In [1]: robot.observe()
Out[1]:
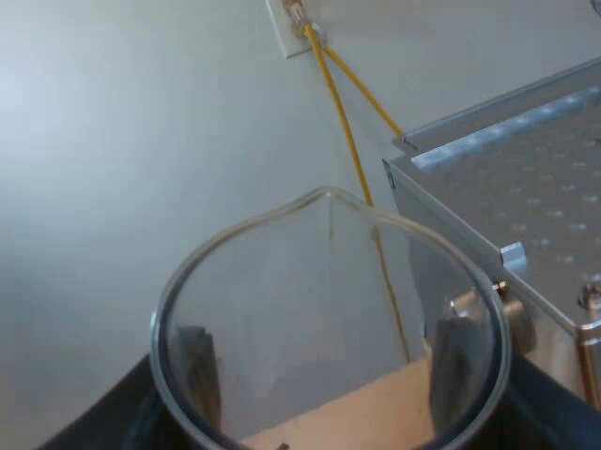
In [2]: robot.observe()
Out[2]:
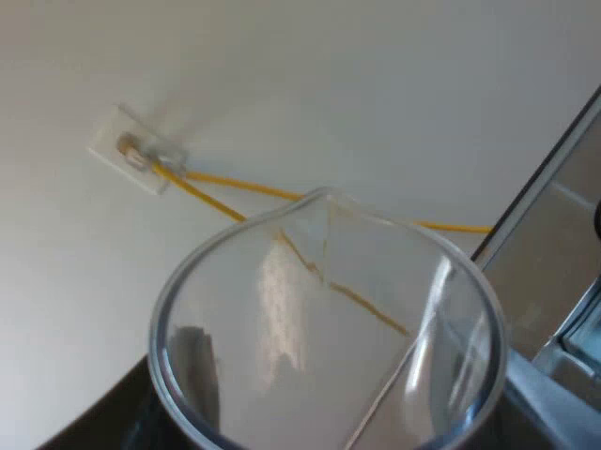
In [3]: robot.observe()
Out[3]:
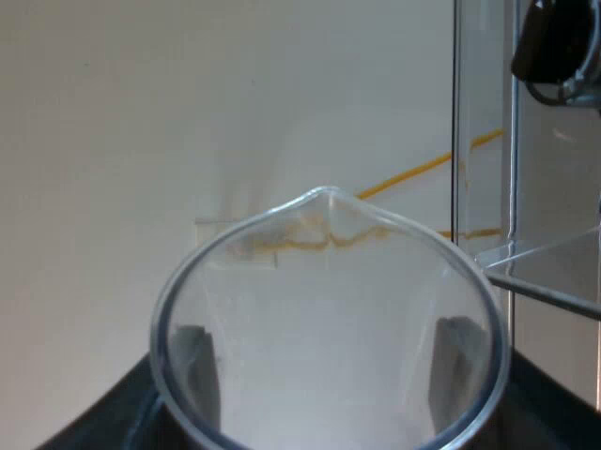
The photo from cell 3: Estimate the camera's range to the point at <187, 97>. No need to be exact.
86 cm

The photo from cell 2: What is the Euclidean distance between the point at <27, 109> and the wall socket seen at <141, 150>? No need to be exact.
16 cm

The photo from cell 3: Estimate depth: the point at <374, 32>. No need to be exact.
90 cm

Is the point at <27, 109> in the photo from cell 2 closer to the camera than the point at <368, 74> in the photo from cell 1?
yep

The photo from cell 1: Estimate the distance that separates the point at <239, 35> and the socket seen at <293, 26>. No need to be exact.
10 cm

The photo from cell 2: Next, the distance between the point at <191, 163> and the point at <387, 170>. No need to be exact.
34 cm

